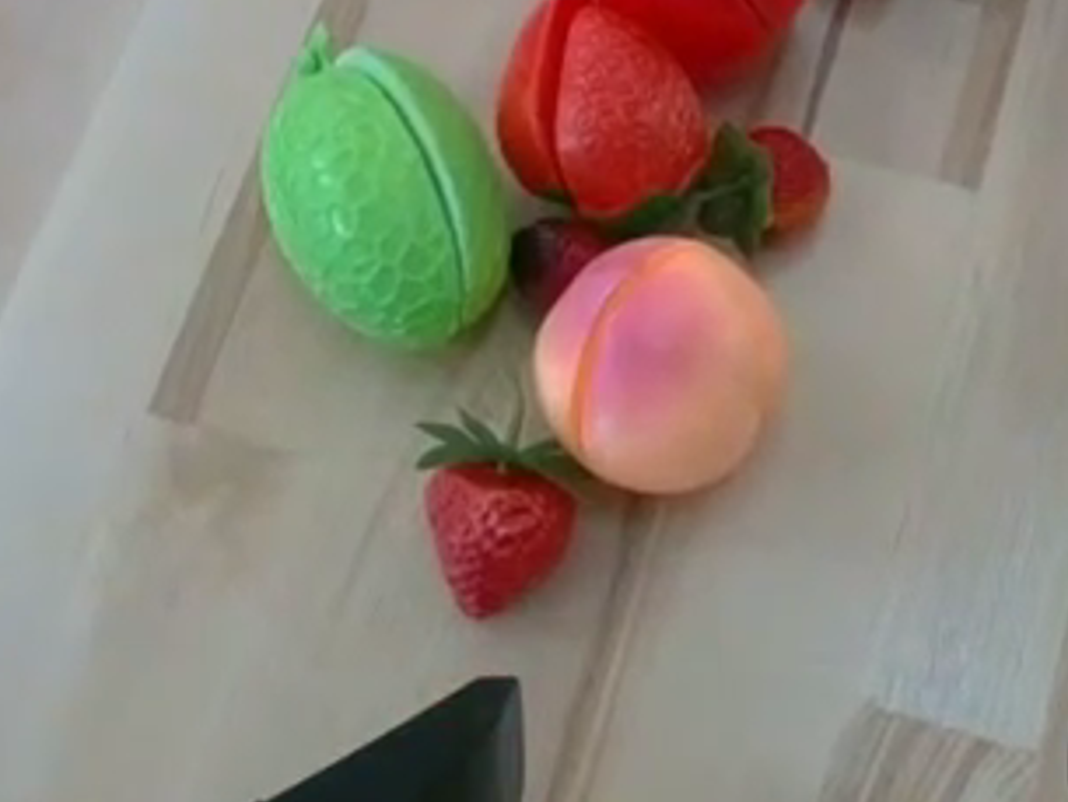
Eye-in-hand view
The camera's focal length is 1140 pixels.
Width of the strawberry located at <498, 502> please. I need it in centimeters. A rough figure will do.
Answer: approx. 3 cm
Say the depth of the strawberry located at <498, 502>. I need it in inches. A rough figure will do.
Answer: approx. 10 in
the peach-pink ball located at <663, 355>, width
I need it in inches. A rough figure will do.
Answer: approx. 2 in
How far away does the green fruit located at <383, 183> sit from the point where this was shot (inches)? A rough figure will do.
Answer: approx. 9 in
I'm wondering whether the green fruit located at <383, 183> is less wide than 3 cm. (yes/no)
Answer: no
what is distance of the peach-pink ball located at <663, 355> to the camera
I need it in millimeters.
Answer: approx. 227 mm
